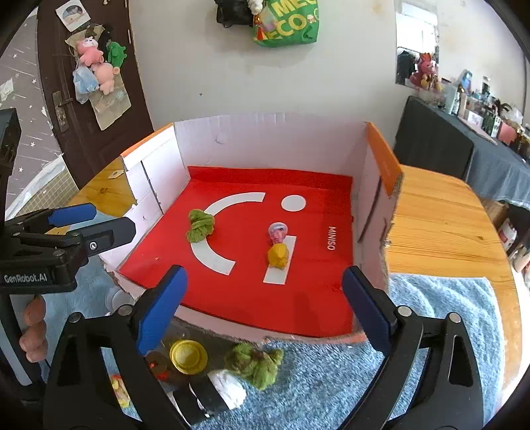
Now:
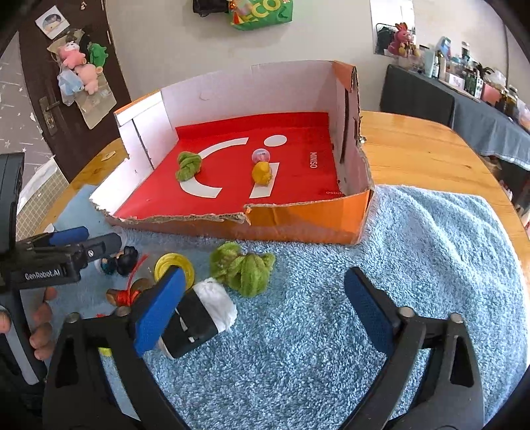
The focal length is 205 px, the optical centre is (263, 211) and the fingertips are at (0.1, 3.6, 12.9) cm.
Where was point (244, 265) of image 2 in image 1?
[257, 370]
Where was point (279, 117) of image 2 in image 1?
[300, 174]
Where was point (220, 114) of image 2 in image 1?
[236, 161]
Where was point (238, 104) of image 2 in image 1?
[258, 153]
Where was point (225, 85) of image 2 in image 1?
[245, 132]
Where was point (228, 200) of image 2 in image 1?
[241, 279]
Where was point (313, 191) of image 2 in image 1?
[328, 283]
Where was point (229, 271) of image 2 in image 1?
[242, 372]
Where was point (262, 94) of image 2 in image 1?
[284, 147]
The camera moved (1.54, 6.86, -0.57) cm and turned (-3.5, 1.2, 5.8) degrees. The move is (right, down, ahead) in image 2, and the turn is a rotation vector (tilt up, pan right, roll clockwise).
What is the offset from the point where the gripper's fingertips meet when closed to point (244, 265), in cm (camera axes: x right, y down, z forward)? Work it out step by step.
Match in image 1: (257, 370)
Lens distortion: too large to triangulate
Depth by eye ≈ 11.9 cm
Right of the camera ≈ -1.2 cm
Down from the camera ≈ 3.3 cm
Offset = (right, down, depth) − fingertips = (-1.2, 3.3, 11.9) − (0.1, 3.6, 12.9) = (-1.3, -0.3, -1.0) cm
Between the fingers? yes
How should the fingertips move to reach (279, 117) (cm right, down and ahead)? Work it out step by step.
Match in image 1: (300, 174)
Lens distortion: too large to triangulate
Depth by eye ≈ 28.2 cm
Right of the camera ≈ 2.4 cm
Down from the camera ≈ -13.9 cm
Offset = (right, down, depth) − fingertips = (2.4, -13.9, 28.2) − (0.1, 3.6, 12.9) = (2.3, -17.5, 15.3) cm
Between the fingers? no
